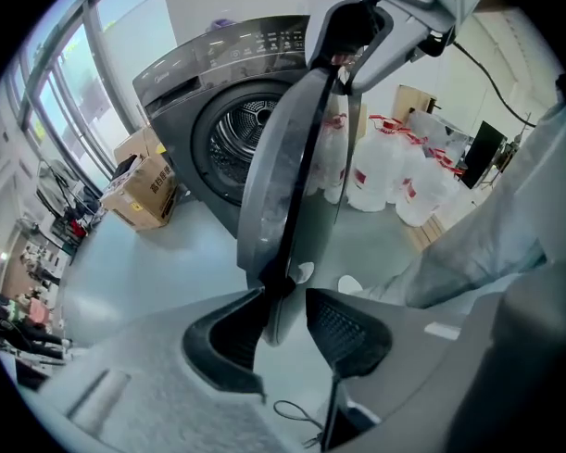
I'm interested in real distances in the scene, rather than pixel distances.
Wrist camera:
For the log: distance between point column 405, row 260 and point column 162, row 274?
62.5in.
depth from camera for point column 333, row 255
28.8in.
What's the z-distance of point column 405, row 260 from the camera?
26.1in.
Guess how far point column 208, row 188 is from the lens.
19.0in.
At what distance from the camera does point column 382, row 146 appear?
20.8in.
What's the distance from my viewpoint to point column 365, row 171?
26.0in.
